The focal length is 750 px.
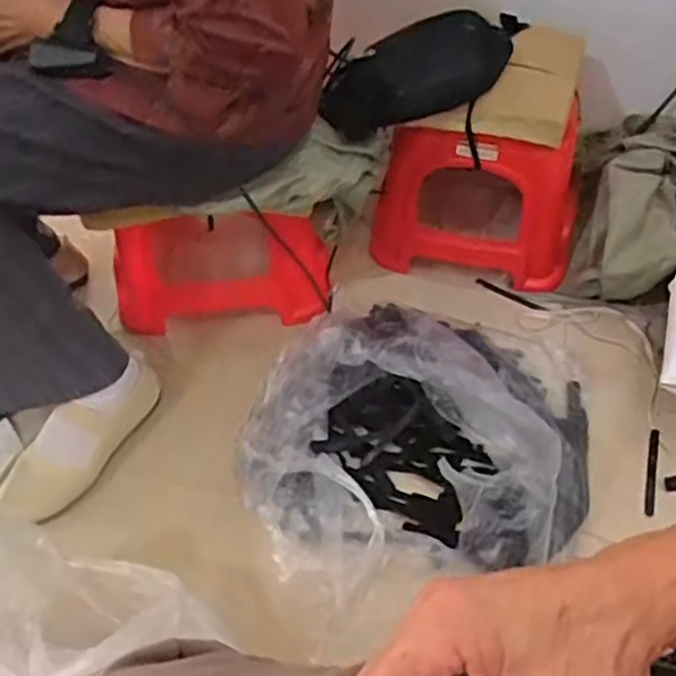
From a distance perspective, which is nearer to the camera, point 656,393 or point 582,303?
point 656,393

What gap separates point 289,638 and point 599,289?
2.271 feet

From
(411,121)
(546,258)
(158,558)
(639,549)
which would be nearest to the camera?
(639,549)

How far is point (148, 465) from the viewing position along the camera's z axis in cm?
96.9

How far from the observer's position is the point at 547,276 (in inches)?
45.97

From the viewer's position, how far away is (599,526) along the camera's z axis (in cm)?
89.7

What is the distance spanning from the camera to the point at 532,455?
87.9 cm

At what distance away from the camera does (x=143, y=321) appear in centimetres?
113.3

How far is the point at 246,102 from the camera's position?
0.763 m

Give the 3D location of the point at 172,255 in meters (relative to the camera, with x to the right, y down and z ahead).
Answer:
(-0.268, -0.136, 1.243)

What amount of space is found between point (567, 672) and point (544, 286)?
0.987 meters

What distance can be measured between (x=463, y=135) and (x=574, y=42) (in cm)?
38.2

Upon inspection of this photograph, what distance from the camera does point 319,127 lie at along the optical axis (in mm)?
1018

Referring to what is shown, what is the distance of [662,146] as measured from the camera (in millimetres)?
1187

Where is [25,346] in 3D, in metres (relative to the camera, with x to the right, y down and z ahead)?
(-0.348, 0.008, 0.869)

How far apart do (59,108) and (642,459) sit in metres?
0.819

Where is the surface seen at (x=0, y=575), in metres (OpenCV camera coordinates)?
(-0.297, 0.208, 0.701)

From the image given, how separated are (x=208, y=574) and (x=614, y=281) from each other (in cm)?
71.6

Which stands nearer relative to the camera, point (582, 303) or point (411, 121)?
point (411, 121)

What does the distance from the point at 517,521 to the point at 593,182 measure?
688 mm

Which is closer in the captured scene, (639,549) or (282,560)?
(639,549)

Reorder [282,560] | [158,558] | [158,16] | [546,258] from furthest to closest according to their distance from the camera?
1. [546,258]
2. [158,558]
3. [282,560]
4. [158,16]

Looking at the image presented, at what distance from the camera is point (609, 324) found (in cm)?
113.9
